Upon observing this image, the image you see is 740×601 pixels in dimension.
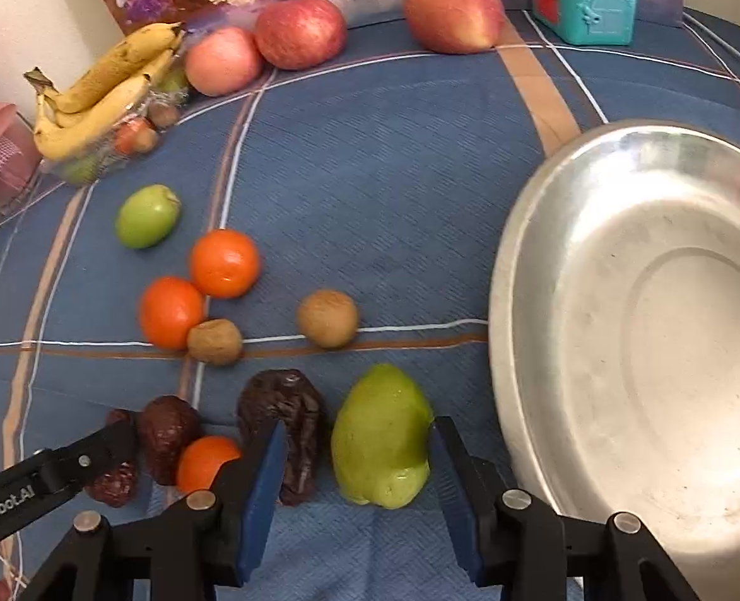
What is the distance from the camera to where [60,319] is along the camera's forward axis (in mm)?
249

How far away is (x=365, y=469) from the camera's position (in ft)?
0.406

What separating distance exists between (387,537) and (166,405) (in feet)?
0.377

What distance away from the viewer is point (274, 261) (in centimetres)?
20.6

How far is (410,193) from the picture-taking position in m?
0.199

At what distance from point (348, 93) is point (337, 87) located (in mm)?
15

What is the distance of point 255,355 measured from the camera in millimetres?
184

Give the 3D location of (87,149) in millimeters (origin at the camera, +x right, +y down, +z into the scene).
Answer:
(-275, -155, 285)

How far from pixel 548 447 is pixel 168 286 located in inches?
7.36

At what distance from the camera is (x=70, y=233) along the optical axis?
0.299 meters

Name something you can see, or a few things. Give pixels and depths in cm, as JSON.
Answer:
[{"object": "steel plate", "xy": [545, 198], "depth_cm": 14.6}, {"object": "tray", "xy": [97, 160], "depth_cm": 30.7}]

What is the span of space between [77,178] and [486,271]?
41.7 centimetres

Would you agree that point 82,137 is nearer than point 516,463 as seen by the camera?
No

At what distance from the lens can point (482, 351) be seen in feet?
0.510

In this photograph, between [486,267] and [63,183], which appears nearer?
[486,267]

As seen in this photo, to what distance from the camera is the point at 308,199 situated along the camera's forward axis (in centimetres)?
21.7

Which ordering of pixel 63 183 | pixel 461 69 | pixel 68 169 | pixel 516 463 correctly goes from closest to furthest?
pixel 516 463
pixel 461 69
pixel 68 169
pixel 63 183

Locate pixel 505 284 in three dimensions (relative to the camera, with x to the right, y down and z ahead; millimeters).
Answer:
(49, -6, 134)
